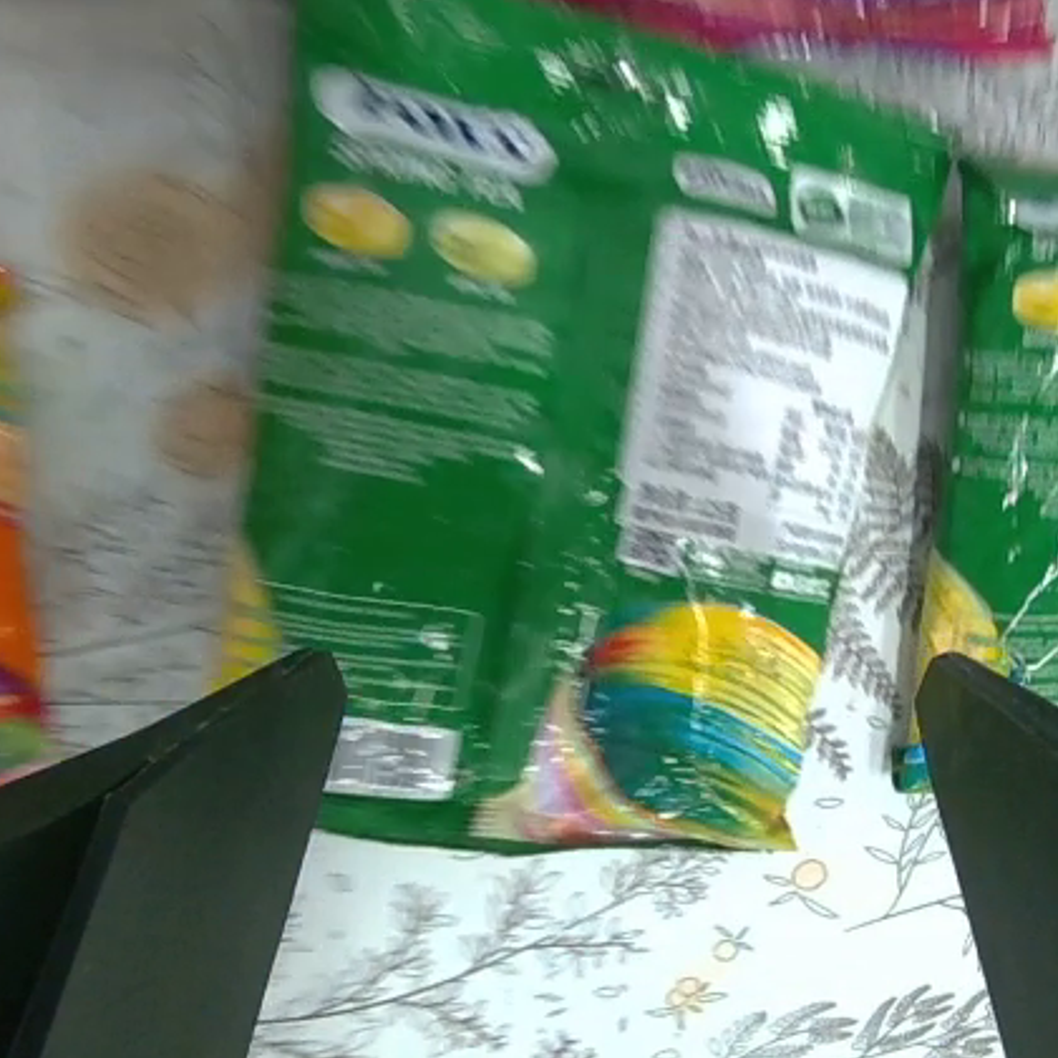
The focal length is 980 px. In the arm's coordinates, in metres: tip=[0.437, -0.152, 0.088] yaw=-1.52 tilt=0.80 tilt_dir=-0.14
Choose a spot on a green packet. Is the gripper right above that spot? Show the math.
Green packet: at (590, 303)
Where the gripper would land: (586, 622)
Offset right in the image ~ 0.001 m
Offset up in the image ~ 0.062 m
Image right, in the arm's axes = (cos(yaw), sin(yaw)) = (cos(-1.52), sin(-1.52)) = (0.051, -0.999)
Image up, in the arm's axes = (-sin(yaw), cos(yaw)) = (0.999, 0.051)
Move = offset right * image right + offset up * image up = 0.001 * (0.051, -0.999) + 0.062 * (0.999, 0.051) = (0.062, 0.002) m
Goal = tip + move = (0.437, -0.152) + (0.062, 0.002) = (0.499, -0.150) m
Length of the move = sqrt(0.062**2 + 0.002**2) = 0.062 m
Lined up (within 0.02 m)? 0.062 >= 0.02, so no
